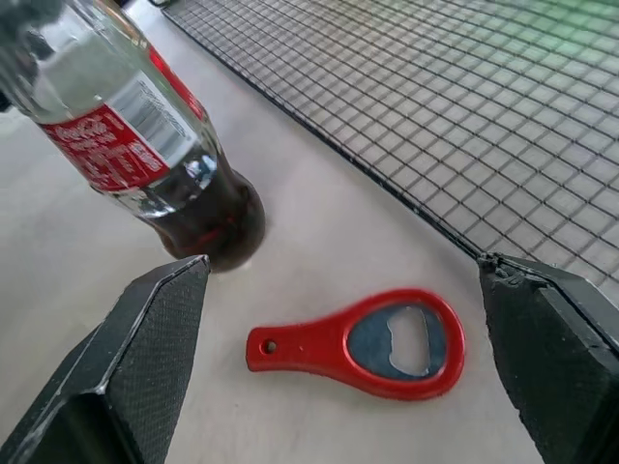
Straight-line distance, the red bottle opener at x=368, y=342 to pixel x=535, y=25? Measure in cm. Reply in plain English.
Measured in 3D, the distance from the red bottle opener at x=368, y=342 to pixel x=535, y=25 is 21.8 cm.
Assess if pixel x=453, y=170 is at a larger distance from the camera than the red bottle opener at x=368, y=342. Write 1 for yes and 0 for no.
1
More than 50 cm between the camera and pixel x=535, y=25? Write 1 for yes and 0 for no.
0
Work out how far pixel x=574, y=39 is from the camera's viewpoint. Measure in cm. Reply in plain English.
The camera is separated from pixel x=574, y=39 by 21.7 cm.
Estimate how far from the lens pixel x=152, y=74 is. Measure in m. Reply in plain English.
From the viewpoint of this photo, pixel x=152, y=74 is 0.140 m away.
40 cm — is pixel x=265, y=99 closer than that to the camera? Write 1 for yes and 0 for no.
1
